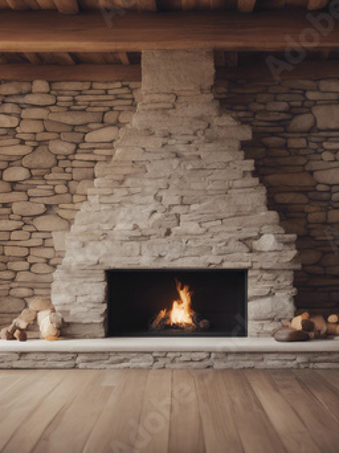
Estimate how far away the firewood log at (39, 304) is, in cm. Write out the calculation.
Edges: (27, 305), (51, 302)
True size ≈ 23.9 cm
Apparent size = √((51 − 27)² + (305 − 302)²) = 24 px
Focal length ≈ 530 px
Distance from the camera = focal length × true size / apparent size = 530 × 23.9 / 24 = 527.8 cm
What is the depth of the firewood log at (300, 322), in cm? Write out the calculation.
Edges: (290, 320), (309, 320)
True size ≈ 15.4 cm
Apparent size = 309 − 290 = 19 px
Distance from the camera = focal length × true size / apparent size = 530 × 15.4 / 19 = 429.6 cm
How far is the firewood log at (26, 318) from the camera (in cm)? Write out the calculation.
Edges: (34, 309), (17, 328)
True size ≈ 23.6 cm
Apparent size = √((34 − 17)² + (328 − 309)²) = 25 px
Distance from the camera = focal length × true size / apparent size = 530 × 23.6 / 25 = 500.3 cm
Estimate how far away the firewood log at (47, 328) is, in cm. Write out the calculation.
Edges: (49, 313), (49, 340)
True size ≈ 22.6 cm
Apparent size = 340 − 313 = 27 px
Distance from the camera = focal length × true size / apparent size = 530 × 22.6 / 27 = 443.6 cm
